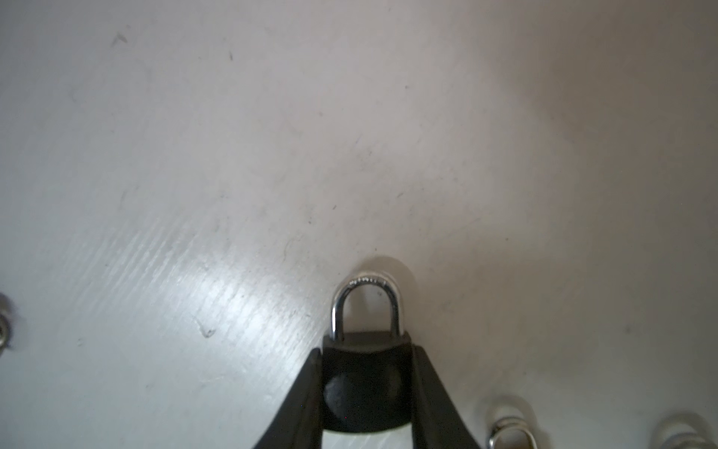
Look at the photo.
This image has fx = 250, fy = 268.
A string stretched from pixel (307,149) to pixel (493,108) would measure 6.9 centimetres.
Relative to the camera, pixel (465,403) sits at a depth of 10.3 centimetres.
Pixel (174,329) sits 10.0 centimetres from the camera.
From the lens, pixel (130,176) is about 9.4 centimetres away.
